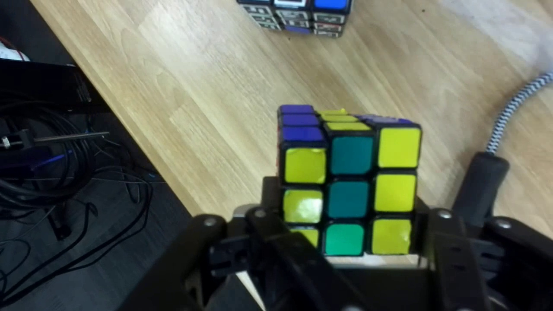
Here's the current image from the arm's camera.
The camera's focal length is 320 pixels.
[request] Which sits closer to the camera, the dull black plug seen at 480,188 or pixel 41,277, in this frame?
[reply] dull black plug seen at 480,188
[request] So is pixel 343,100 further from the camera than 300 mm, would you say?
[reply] No
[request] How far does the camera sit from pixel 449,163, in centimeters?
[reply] 18.7
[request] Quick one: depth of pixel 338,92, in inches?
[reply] 7.8
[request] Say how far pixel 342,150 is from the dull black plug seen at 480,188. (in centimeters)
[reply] 10.0
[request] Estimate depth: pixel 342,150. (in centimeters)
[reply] 12.5
